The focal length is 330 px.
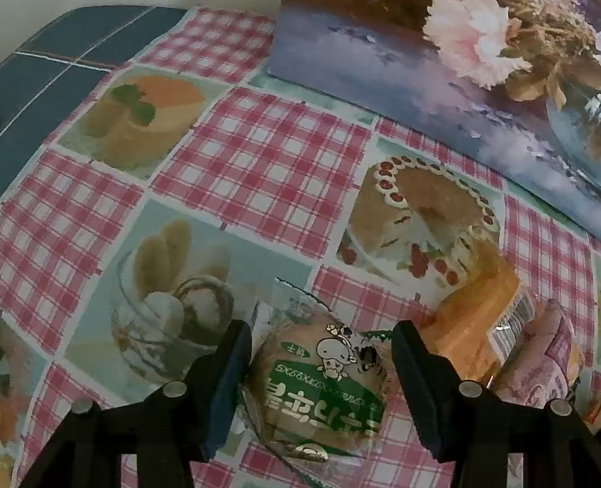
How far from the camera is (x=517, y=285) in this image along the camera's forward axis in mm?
142

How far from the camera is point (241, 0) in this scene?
299 mm

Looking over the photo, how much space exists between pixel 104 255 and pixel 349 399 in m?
0.162

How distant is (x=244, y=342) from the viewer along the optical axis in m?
0.103

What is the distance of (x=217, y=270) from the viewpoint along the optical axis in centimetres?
17.8

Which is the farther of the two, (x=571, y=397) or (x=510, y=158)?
(x=510, y=158)

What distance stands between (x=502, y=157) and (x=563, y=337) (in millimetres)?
157

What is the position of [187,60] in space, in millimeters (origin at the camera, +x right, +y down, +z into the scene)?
(-111, -176, 263)

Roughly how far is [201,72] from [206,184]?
0.132 m

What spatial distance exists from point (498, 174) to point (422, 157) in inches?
3.18

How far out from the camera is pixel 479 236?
0.208 m

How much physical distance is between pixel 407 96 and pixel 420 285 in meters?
0.151

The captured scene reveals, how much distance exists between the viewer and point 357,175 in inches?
8.56

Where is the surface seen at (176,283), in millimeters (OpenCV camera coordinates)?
(-70, 22, 171)

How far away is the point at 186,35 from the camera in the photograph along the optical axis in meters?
0.286

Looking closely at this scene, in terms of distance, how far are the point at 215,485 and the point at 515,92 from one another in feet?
1.060

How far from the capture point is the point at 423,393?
7.4cm

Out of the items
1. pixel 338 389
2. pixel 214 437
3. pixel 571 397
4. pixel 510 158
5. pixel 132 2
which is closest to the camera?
pixel 214 437

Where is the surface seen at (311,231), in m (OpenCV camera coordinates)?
(0.007, -0.007, 0.194)

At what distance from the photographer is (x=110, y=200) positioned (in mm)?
189

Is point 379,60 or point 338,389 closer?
point 338,389

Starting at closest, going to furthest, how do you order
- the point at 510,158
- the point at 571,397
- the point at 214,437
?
1. the point at 214,437
2. the point at 571,397
3. the point at 510,158

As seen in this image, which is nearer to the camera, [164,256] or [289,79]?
[164,256]
